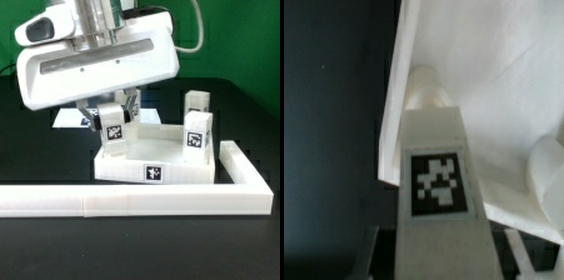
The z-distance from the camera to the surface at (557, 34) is 15.7 centimeters.
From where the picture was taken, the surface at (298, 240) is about 15.2 centimeters away.
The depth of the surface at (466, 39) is 14.4 centimeters.
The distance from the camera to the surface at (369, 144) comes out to 14.5 centimeters.
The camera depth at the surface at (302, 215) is 14.7 centimeters.
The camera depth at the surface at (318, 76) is 12.7 centimeters.
